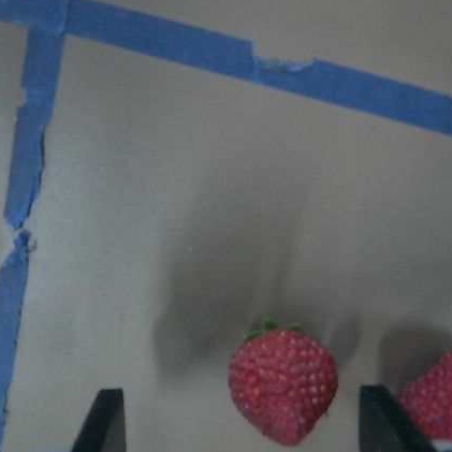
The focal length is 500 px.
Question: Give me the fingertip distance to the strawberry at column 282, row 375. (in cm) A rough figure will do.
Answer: 3 cm

